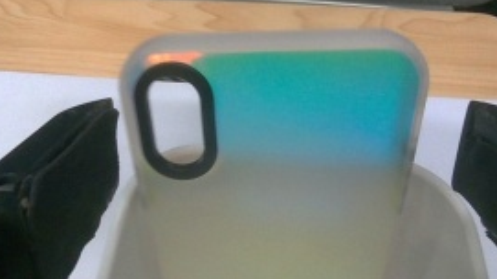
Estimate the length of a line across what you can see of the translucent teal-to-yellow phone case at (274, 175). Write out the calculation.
Physical span ≈ 7.0 cm
Endpoints: (138, 175), (406, 175)
Span in the image = 406 - 138 = 268 px
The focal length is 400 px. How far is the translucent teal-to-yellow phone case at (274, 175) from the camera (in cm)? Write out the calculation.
Distance from the camera = focal length * physical span / span in the image = 400 * 7.0 / 268 = 10.4 cm
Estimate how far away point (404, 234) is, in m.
0.111
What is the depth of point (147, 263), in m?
0.102
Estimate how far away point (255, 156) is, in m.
0.104
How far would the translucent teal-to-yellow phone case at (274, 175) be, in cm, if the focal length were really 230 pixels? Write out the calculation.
Distance from the camera = focal length * physical span / span in the image = 230 * 7.0 / 268 = 6.0 cm
